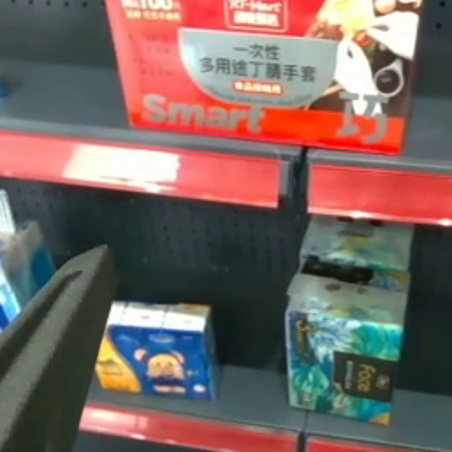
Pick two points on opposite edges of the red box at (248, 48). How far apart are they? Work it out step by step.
Actual size ≈ 23.4 cm
Opposite edges: (113, 36), (414, 63)
Size in the image = √((414 − 113)² + (63 − 36)²) = 302 px
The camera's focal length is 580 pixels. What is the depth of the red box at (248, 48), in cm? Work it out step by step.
Distance from the camera = focal length × actual size ÷ size in the image = 580 × 23.4 ÷ 302 = 44.9 cm
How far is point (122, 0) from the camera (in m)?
0.433
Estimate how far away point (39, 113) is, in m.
0.509
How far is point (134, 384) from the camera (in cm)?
74.9
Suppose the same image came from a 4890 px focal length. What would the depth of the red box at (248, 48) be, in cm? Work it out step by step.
Distance from the camera = focal length × actual size ÷ size in the image = 4890 × 23.4 ÷ 302 = 378.9 cm
